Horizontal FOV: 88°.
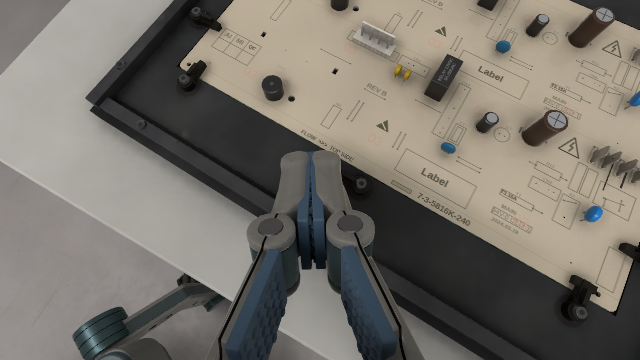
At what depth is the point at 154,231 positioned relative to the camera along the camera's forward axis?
18.5 centimetres

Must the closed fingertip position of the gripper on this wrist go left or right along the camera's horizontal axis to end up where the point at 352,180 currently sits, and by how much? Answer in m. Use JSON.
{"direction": "right", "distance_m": 0.020}

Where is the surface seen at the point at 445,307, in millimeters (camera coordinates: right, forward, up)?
(60, 158, -61)

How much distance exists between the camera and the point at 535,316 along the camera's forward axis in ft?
0.532

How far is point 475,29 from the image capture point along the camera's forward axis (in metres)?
0.210

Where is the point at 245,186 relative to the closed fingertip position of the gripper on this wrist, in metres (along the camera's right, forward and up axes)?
(-0.036, 0.040, 0.002)

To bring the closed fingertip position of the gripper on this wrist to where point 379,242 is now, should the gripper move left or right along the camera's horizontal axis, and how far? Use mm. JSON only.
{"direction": "right", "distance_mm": 34}

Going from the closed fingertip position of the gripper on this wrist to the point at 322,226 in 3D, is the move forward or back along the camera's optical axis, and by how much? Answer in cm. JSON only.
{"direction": "back", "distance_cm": 3.0}

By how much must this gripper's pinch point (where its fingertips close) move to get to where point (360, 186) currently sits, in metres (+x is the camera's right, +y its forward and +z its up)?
(0.025, 0.037, 0.002)

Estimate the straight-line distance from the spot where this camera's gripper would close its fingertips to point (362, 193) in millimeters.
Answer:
47

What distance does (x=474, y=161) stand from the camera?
0.607 ft

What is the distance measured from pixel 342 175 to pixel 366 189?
15mm

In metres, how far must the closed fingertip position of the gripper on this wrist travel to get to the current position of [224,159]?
0.073

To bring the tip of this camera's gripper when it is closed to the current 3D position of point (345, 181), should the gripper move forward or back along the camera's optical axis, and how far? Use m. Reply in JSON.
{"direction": "forward", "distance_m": 0.041}

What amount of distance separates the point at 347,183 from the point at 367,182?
0.035 feet

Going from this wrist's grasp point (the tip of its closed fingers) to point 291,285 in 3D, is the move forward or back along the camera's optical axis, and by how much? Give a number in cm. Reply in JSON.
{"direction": "back", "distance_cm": 2.8}

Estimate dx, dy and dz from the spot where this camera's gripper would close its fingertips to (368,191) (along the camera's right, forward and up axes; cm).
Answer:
(3.0, 4.4, -0.1)

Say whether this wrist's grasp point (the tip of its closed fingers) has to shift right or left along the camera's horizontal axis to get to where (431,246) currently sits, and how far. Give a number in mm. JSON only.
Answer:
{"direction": "right", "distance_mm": 61}

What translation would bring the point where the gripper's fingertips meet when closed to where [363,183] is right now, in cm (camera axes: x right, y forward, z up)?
(2.6, 3.8, 0.3)
